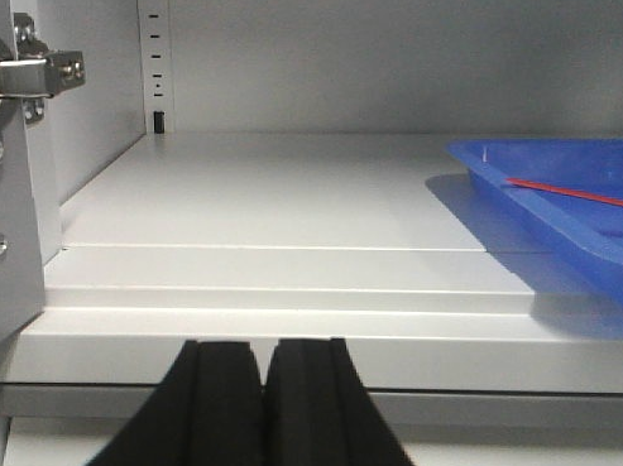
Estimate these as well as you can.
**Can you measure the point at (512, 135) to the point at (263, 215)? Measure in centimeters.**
Approximately 38.7 centimeters.

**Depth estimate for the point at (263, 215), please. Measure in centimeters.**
About 38.8 centimeters.

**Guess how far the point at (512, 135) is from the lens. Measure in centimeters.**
67.7 centimeters from the camera.

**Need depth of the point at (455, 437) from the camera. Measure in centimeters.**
The point at (455, 437) sits about 27.5 centimeters away.

